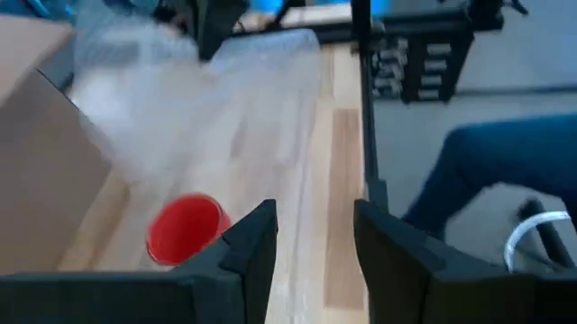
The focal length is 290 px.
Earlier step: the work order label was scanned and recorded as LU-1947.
Prompt: What's nearer the camera in this picture, pixel x=545, y=88 or the point at pixel x=185, y=228?
Response: the point at pixel x=185, y=228

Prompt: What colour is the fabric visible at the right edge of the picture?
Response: Dark blue

Prompt: What depth would a depth sensor at the camera report for pixel x=154, y=15?
Response: 36 cm

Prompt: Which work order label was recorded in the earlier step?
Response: LU-1947

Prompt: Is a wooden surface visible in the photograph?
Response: Yes, a wooden surface is visible.

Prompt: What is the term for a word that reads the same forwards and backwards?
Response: A palindrome

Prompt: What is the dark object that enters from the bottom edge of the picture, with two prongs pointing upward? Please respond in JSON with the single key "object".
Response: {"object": "gripper"}

